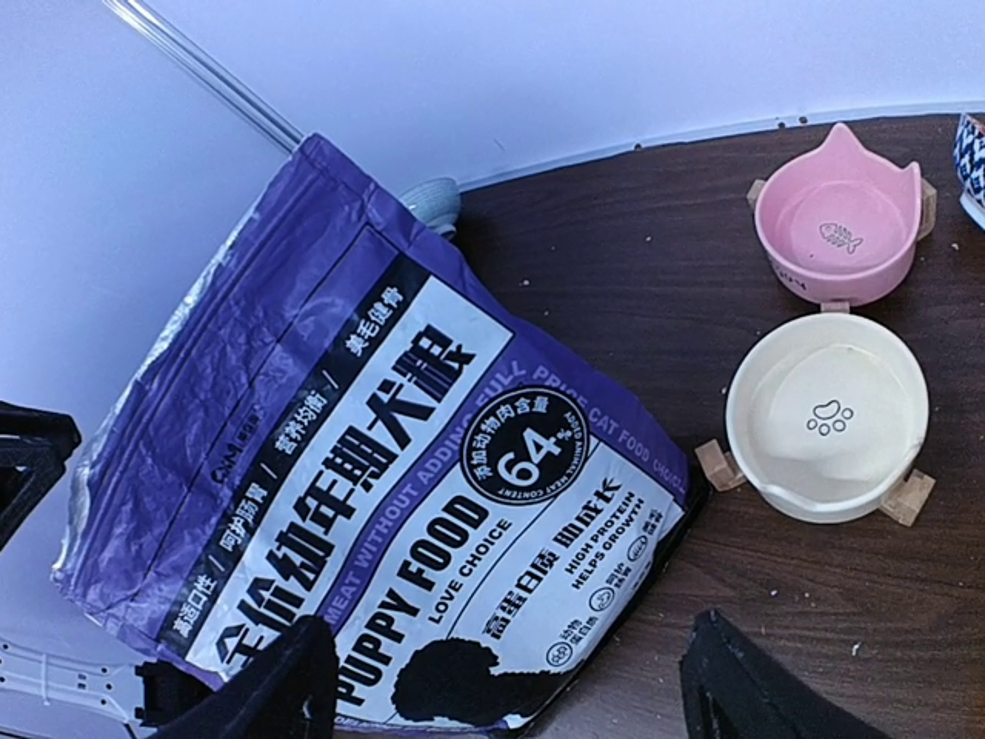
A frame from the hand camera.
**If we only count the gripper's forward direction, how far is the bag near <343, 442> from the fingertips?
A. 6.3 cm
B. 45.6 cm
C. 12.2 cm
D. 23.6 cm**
C. 12.2 cm

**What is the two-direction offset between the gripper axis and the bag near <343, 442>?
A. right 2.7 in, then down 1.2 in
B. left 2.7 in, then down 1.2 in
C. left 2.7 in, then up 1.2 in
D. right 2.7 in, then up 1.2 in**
B. left 2.7 in, then down 1.2 in

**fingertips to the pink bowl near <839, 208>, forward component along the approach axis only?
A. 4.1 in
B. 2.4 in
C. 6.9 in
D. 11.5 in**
D. 11.5 in

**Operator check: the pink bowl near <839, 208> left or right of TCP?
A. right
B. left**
A. right

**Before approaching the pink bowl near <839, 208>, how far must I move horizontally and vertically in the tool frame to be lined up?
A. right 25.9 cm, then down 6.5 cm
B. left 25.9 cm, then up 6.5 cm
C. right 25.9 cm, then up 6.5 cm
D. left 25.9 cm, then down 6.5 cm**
C. right 25.9 cm, then up 6.5 cm

